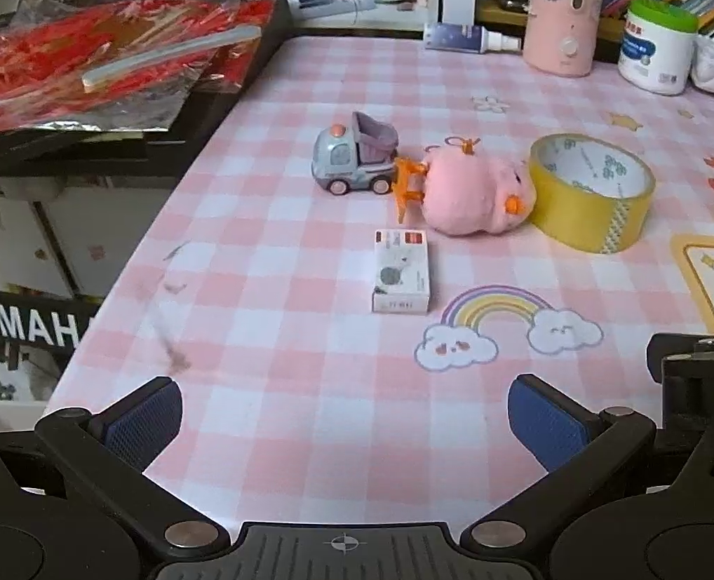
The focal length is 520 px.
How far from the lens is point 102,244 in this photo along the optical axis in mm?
1039

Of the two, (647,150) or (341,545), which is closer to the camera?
(341,545)

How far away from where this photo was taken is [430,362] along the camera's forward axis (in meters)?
0.261

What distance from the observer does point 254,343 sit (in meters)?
0.269

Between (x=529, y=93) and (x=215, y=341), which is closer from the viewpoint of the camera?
(x=215, y=341)

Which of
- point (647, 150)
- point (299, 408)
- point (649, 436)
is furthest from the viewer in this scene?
point (647, 150)

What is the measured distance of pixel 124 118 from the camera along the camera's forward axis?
352 millimetres

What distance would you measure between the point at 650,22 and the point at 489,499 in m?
0.544

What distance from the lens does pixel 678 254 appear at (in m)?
0.317

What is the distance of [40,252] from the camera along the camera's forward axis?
103.9 cm

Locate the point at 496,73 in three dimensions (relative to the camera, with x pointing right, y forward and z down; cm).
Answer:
(15.6, 53.2, -23.7)

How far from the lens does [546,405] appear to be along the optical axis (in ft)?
0.384

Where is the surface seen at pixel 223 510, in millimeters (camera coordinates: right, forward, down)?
(-56, 205, 95)

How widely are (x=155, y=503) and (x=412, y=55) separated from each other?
590 millimetres

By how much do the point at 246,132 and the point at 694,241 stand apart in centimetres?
37.3

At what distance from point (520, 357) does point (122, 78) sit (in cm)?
38.0

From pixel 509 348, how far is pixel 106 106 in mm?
343

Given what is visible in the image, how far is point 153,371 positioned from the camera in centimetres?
25.5

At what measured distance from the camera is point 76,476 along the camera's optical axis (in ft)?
0.233

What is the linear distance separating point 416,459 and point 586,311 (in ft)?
0.448

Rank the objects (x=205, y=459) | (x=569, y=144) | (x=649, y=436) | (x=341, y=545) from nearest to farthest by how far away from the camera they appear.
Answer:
(x=341, y=545), (x=649, y=436), (x=205, y=459), (x=569, y=144)

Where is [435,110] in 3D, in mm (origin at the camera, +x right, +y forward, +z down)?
(73, 461, -165)

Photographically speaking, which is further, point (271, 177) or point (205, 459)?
point (271, 177)
